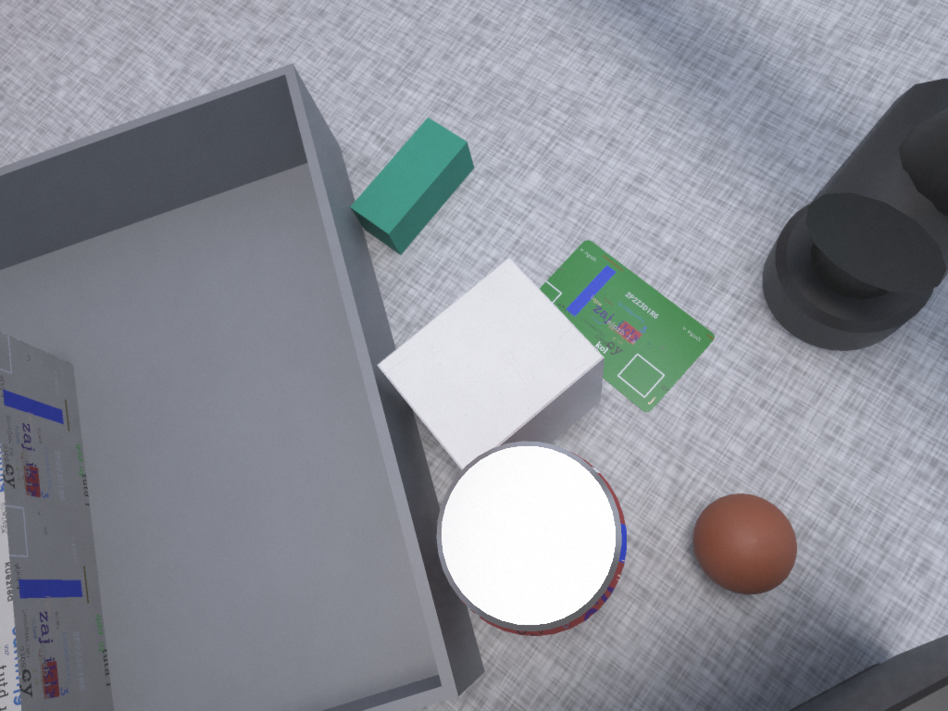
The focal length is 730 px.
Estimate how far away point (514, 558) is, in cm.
23.3
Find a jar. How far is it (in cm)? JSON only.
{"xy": [531, 538], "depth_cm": 23.4}
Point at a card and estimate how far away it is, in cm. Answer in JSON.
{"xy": [627, 324], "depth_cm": 37.6}
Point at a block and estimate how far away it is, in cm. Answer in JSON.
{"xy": [414, 185], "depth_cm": 38.9}
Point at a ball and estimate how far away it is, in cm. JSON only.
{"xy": [744, 543], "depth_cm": 29.9}
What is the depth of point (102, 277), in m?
0.429
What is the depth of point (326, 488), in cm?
37.2
